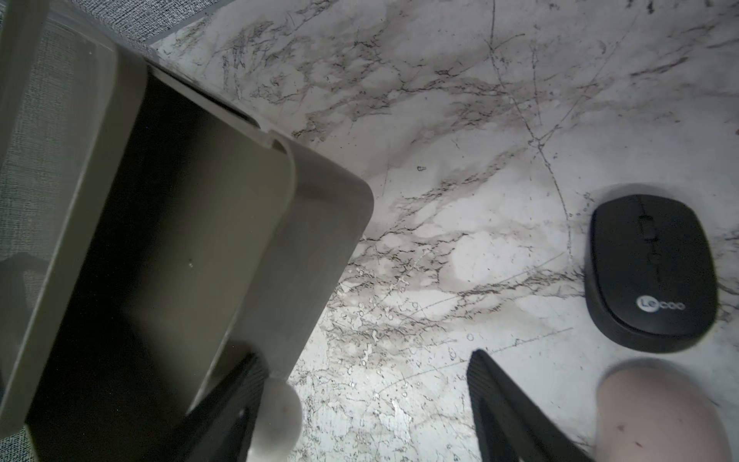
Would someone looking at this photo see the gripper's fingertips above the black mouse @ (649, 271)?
no
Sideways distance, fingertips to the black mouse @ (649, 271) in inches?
right 7.3 inches
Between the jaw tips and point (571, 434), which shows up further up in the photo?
the jaw tips
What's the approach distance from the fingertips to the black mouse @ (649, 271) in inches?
roughly 2.9 inches
